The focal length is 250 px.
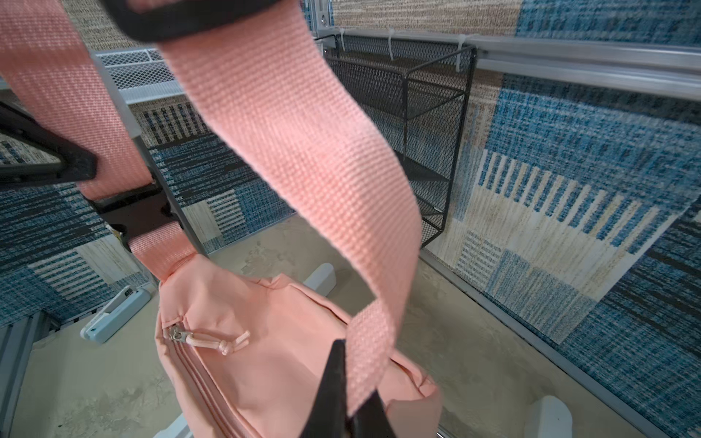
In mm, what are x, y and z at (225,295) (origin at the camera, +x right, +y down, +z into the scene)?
(-127, 76, 257)

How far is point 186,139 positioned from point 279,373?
0.509m

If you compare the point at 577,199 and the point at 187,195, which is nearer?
the point at 577,199

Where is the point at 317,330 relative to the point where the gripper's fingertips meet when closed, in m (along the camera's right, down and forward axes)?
(-0.030, 0.057, 0.154)

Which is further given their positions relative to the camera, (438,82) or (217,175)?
(217,175)

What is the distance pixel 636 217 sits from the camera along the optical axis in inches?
11.26

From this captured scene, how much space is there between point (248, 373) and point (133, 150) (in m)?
0.194

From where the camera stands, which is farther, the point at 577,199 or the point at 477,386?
the point at 477,386

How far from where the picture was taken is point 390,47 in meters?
0.411

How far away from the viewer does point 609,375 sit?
0.370m

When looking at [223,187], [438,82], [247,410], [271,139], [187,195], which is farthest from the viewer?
[223,187]

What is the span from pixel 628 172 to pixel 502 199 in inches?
5.67

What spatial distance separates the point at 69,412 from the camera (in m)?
0.379

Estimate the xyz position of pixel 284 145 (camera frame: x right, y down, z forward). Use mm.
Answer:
(-16, -17, 63)

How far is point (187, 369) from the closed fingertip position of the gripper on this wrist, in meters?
0.185

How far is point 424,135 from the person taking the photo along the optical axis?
0.464 meters

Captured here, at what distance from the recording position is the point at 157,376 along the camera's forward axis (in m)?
0.409

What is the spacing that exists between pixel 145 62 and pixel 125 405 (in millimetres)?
516

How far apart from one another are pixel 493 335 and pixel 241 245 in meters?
0.576

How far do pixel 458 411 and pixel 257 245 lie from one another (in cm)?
51.2

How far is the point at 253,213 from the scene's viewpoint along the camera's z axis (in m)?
0.709

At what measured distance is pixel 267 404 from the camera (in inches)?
7.93

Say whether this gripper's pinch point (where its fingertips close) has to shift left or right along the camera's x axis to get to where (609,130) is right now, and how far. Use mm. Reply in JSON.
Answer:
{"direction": "right", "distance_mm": 295}

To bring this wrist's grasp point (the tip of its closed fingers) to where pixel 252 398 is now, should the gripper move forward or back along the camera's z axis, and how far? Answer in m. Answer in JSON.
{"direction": "forward", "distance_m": 0.110}

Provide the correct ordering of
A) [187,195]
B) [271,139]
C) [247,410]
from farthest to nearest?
[187,195] → [247,410] → [271,139]

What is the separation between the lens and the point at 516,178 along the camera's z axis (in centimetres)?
37.7

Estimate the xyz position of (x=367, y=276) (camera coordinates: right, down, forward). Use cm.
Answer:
(0.6, 1.5, 6.7)
